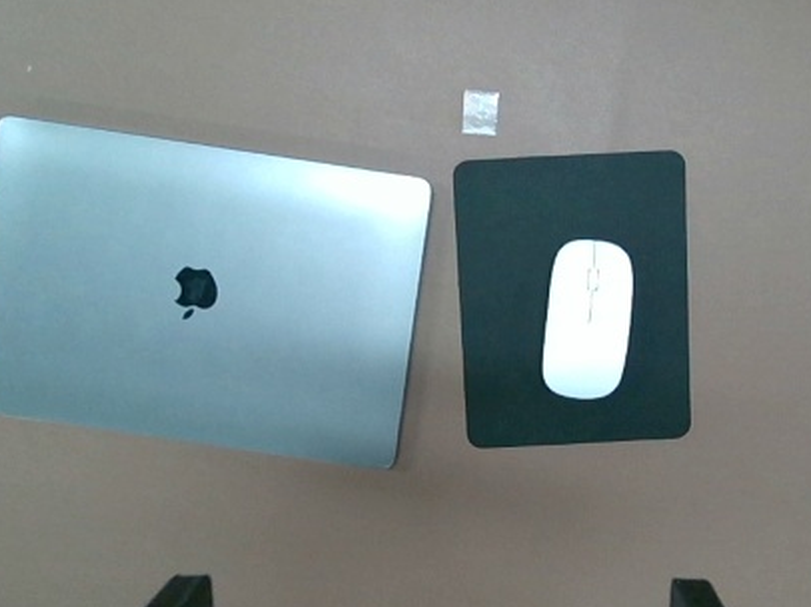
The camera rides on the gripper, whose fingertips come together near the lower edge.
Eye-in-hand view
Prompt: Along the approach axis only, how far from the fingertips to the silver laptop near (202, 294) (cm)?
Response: 38.3 centimeters

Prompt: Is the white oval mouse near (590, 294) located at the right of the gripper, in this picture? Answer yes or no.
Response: Yes

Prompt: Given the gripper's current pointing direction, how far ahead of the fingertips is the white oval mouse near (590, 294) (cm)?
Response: 39.4 centimeters

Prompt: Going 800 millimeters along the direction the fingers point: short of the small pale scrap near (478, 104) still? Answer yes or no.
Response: No

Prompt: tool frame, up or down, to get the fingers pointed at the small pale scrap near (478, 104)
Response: Up

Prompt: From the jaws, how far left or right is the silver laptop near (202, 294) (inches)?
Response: Left by 7.6 inches

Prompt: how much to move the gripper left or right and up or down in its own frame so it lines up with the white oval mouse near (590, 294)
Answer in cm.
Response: Right by 8.0 centimeters, up by 3.5 centimeters

